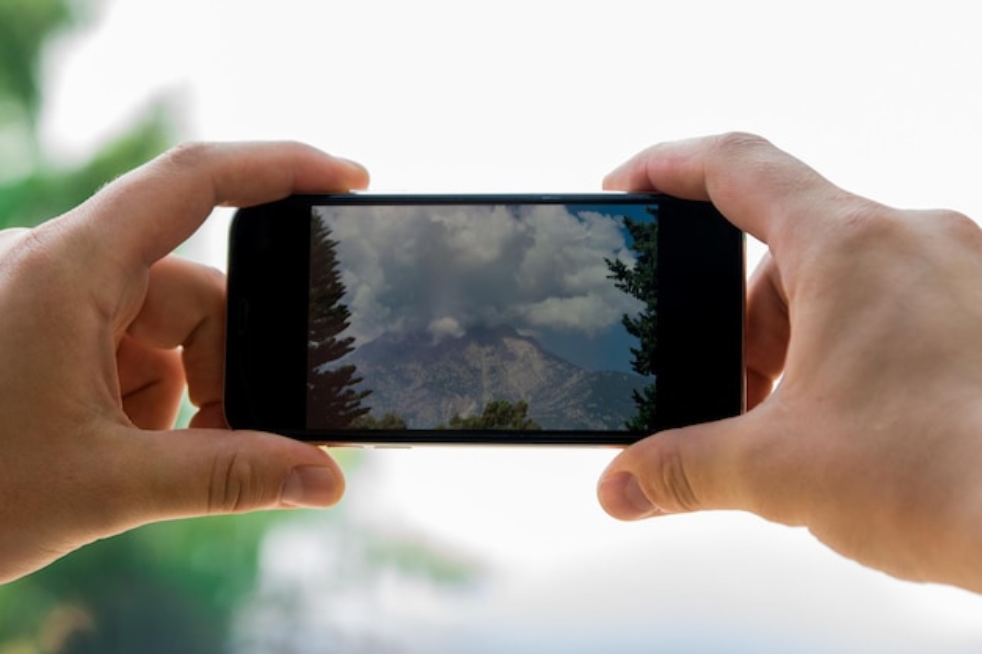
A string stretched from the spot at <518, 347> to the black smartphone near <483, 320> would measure 12 mm.
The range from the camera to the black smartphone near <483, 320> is 362 mm.
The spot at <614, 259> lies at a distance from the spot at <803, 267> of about 59 mm.
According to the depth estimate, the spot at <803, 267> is 320 mm from the camera.
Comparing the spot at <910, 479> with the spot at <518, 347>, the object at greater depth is the spot at <518, 347>.
